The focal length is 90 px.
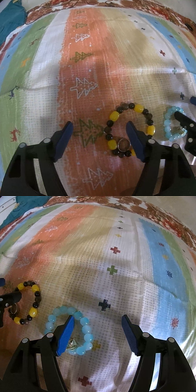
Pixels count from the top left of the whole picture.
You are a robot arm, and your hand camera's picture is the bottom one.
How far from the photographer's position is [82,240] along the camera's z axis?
173 mm

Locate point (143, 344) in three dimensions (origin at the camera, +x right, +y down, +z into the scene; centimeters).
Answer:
(3.8, 4.2, 6.3)

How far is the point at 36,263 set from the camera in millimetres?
148

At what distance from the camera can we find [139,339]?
6.9 cm

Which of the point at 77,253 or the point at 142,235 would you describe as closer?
the point at 77,253

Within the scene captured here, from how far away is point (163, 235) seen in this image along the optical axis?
0.865ft

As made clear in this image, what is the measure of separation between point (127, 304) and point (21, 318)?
168 millimetres

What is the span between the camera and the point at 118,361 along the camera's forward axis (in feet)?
0.324

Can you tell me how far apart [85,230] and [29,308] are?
213 millimetres

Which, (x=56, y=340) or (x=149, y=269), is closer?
(x=56, y=340)

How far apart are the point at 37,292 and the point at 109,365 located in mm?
151

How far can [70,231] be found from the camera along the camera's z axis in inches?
7.48

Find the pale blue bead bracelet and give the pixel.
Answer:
(84, 321)

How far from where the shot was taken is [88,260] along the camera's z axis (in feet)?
0.497

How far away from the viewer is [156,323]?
11.9cm

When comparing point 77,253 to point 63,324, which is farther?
point 77,253

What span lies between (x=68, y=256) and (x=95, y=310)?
108 millimetres

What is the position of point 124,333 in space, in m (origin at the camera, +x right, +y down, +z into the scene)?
(0.035, 0.054, 0.114)
